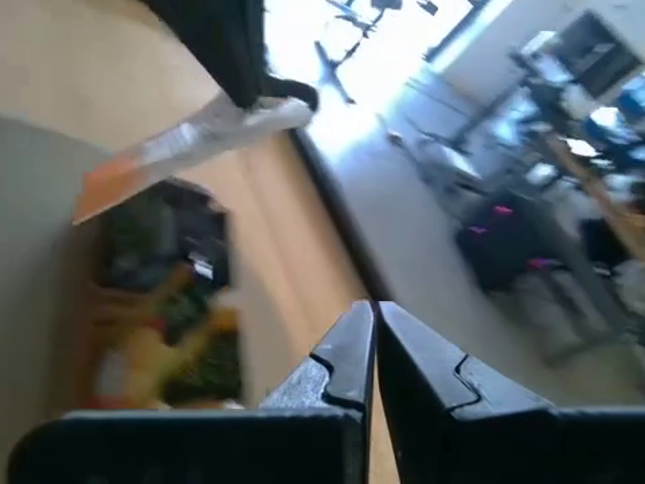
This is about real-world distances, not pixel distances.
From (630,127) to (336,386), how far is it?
3.865m

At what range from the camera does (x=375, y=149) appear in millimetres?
2931

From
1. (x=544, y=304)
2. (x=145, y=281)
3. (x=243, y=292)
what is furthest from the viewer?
(x=544, y=304)

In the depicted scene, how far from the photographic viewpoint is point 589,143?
10.036 feet

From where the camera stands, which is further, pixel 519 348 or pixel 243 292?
pixel 519 348

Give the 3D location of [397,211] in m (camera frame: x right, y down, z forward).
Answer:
(0.451, -0.182, 2.606)

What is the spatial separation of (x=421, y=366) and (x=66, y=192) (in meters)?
0.314

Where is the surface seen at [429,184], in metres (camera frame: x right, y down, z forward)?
(0.796, -0.424, 3.207)

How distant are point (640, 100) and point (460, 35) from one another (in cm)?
182.8

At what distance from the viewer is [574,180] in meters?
2.840

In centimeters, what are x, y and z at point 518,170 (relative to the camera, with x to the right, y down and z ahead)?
(143.7, -52.8, 313.5)

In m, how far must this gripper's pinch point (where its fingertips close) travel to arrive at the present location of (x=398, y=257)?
2.240

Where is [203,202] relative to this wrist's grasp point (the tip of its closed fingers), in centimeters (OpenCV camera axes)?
(-9.3, -4.5, 18.1)

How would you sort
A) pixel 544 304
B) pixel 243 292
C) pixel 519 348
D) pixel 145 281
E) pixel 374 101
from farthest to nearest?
pixel 374 101
pixel 544 304
pixel 519 348
pixel 243 292
pixel 145 281

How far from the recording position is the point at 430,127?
152.10 inches

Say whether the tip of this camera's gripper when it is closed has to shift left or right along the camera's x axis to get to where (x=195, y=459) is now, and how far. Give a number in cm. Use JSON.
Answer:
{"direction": "left", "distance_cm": 2.5}

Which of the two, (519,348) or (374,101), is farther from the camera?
(374,101)

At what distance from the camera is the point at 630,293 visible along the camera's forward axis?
2.792 metres

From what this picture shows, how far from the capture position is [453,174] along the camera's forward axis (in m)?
3.403

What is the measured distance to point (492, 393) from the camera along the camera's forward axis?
60 millimetres

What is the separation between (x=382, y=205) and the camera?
100.33 inches

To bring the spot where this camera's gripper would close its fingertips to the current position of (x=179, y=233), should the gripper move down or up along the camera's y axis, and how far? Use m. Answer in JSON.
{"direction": "up", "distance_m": 0.024}

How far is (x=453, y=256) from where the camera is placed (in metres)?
2.751

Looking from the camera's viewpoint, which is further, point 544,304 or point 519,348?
point 544,304

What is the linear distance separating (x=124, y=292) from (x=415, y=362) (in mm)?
207

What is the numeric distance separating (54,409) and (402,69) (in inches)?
181.00

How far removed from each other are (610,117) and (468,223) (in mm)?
1366
